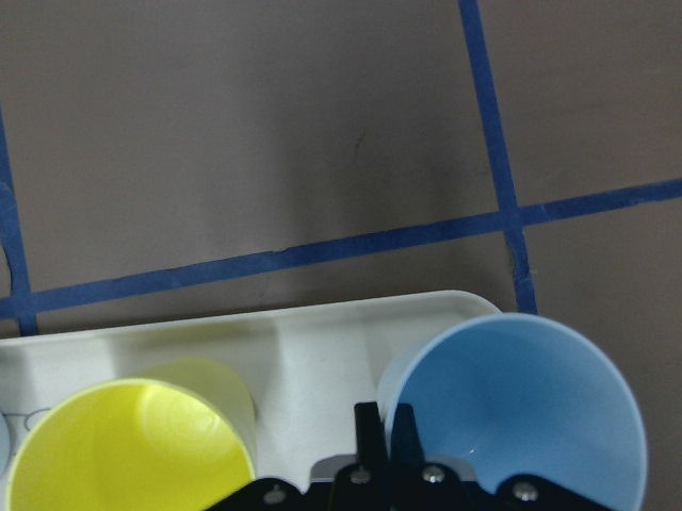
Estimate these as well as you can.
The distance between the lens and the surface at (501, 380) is 20.8 cm.
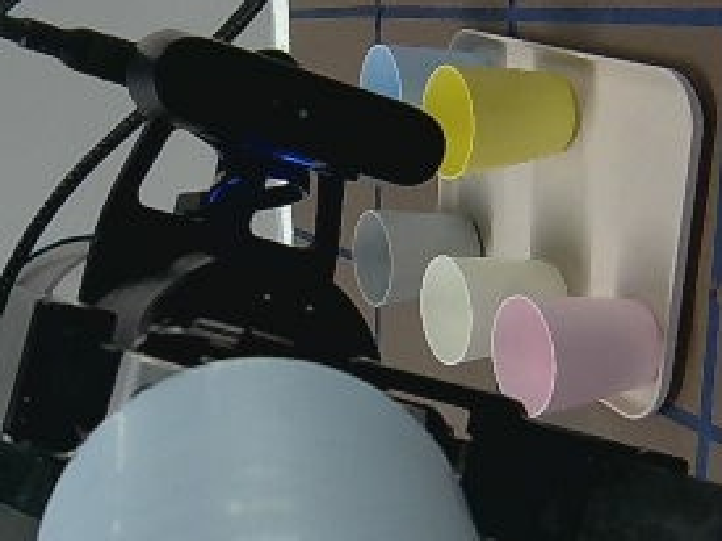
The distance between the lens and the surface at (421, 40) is 106.3 cm.
